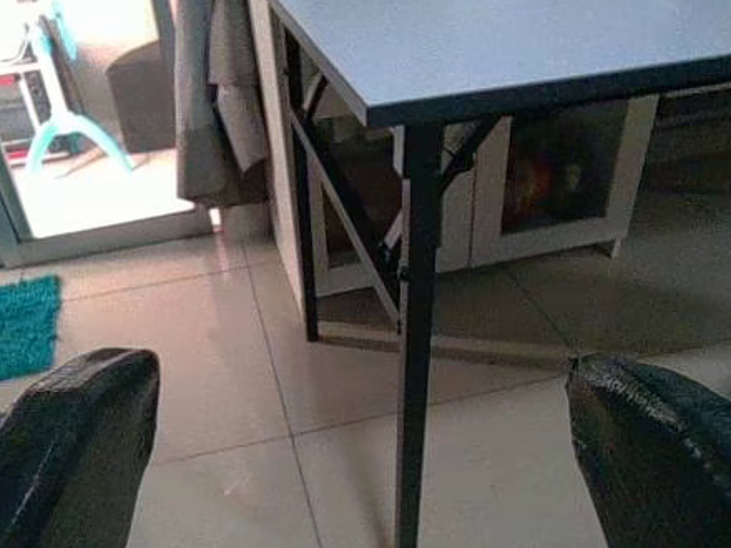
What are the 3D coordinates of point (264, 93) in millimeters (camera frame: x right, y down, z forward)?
(-176, -312, 1185)

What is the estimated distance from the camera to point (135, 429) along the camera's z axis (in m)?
0.084

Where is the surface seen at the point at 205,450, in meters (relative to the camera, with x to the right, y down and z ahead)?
(-0.253, 0.280, 1.040)

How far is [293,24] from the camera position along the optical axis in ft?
2.075

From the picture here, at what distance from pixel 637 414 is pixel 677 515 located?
0.012 meters

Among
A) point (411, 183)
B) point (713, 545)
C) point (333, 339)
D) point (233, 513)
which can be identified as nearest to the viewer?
point (713, 545)

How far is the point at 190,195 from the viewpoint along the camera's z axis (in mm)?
1343

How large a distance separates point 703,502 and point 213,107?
129.2 centimetres

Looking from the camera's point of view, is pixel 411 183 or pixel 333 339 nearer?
pixel 411 183

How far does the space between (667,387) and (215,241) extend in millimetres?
1482

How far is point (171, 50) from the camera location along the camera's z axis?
134.8 cm

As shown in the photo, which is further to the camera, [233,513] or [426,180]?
[233,513]

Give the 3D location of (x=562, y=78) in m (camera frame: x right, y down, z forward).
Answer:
(0.128, -0.128, 0.464)

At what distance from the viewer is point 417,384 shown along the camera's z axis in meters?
0.673

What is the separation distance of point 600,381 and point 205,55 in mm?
1260

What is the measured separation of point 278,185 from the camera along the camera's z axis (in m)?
1.275

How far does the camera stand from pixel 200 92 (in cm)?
125.7

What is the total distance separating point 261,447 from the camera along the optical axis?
1044 mm

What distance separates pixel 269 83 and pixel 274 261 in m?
0.440

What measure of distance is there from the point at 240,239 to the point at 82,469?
1473 mm

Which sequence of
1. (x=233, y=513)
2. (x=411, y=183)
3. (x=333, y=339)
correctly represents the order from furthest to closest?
1. (x=333, y=339)
2. (x=233, y=513)
3. (x=411, y=183)

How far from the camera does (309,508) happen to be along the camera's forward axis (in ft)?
3.132

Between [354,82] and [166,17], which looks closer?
[354,82]
